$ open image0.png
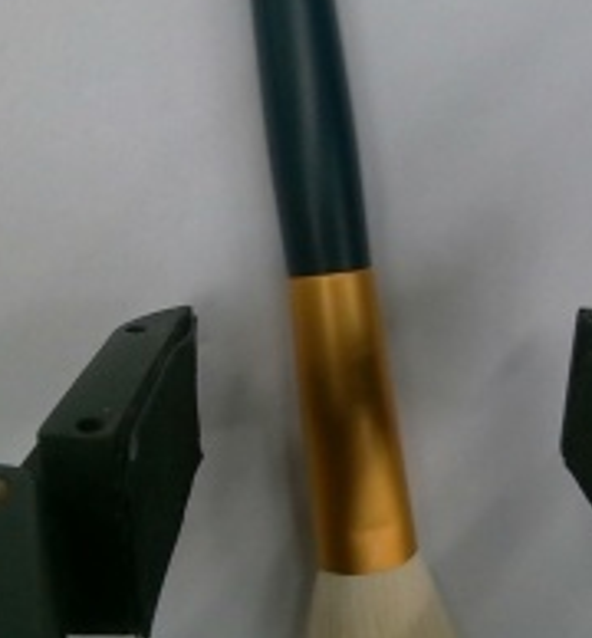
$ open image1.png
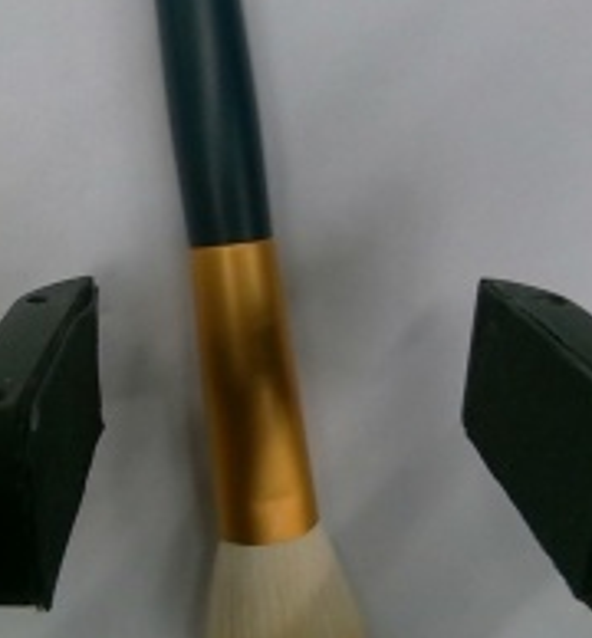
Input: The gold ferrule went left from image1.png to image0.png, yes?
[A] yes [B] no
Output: [B]
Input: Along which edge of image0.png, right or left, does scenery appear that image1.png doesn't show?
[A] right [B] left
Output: [B]
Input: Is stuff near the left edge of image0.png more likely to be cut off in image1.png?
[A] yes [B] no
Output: [A]
